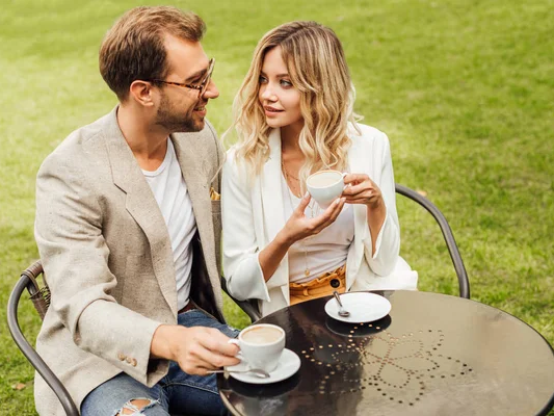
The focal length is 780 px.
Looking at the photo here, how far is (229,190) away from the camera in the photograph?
3207 millimetres

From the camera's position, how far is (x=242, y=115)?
332 centimetres

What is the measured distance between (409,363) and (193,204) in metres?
1.07

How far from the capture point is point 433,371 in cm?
231

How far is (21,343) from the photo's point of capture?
98.2 inches

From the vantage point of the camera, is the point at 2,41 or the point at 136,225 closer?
the point at 136,225

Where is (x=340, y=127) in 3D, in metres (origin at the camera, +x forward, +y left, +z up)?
(3.29, -0.27, 0.34)

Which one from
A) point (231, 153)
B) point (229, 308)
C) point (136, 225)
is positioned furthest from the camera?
point (229, 308)

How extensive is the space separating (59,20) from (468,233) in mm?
10205

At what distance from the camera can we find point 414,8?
464 inches

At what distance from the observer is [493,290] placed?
15.8 feet

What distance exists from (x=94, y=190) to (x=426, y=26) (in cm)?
897

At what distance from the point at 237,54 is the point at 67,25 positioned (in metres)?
4.17

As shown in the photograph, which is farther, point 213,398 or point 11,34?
point 11,34

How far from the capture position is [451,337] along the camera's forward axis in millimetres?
2492

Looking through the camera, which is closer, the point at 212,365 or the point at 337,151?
the point at 212,365

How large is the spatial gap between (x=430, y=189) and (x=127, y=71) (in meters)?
3.94

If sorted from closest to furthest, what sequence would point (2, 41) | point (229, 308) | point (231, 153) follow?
point (231, 153)
point (229, 308)
point (2, 41)

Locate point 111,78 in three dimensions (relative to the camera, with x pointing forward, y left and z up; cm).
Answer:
(291, 62, 49)

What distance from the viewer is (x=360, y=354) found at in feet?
7.93

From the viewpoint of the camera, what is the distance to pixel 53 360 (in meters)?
2.69

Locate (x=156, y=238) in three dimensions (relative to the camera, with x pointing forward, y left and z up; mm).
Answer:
(2769, 431, -110)

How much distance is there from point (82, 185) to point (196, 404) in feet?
2.92
